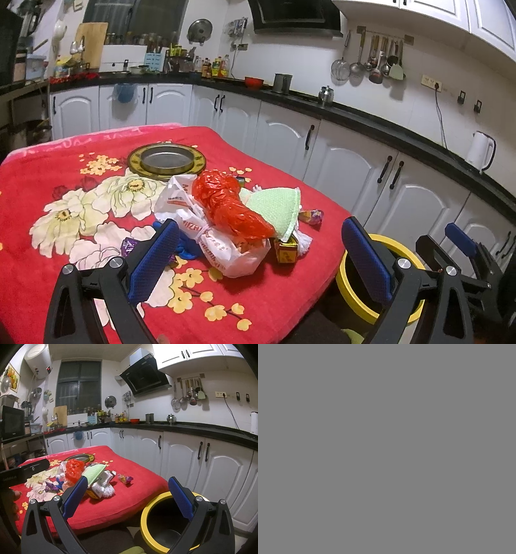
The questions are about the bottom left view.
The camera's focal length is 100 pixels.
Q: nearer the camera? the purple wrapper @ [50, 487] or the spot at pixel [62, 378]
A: The purple wrapper @ [50, 487]
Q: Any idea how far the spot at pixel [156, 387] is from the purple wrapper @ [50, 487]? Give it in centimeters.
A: 165.6 centimeters
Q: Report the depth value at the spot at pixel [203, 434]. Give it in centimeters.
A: 50.6 centimeters
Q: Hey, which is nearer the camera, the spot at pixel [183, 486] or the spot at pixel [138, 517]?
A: The spot at pixel [138, 517]
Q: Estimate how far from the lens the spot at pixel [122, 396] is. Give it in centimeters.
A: 226.7 centimeters
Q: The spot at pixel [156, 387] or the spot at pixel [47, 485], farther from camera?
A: The spot at pixel [156, 387]
